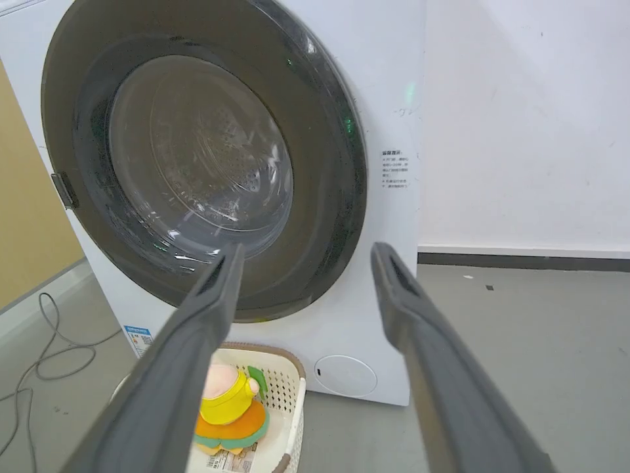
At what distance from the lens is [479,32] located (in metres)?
0.72

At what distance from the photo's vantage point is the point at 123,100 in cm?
44.9

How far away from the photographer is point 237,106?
1.402 feet

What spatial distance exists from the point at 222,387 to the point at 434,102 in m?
0.79

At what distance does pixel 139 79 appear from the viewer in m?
0.42

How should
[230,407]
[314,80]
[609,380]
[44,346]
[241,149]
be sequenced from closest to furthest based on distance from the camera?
[314,80] < [241,149] < [230,407] < [609,380] < [44,346]

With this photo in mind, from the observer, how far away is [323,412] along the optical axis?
628 mm

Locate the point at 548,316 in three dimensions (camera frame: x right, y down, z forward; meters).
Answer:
(0.563, 0.192, 0.786)

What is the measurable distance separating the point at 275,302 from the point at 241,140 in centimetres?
24.6

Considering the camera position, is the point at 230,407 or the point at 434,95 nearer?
the point at 230,407

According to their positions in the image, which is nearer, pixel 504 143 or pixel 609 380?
pixel 609 380

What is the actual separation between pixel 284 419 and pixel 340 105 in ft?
1.82

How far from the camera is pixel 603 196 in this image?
0.81 m

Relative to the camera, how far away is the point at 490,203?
2.894 feet

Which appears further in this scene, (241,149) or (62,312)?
(62,312)

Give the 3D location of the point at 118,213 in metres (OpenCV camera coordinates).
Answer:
(-0.329, -0.038, 0.521)

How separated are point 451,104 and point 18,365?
52.61 inches

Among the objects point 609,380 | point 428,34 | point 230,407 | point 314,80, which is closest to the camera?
point 314,80

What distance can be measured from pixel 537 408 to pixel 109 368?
37.34 inches

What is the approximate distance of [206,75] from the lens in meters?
0.41

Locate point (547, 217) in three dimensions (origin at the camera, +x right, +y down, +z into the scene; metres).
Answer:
(0.615, -0.051, 0.864)

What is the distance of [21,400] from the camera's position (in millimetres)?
715

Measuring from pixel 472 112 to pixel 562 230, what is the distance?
15.99 inches
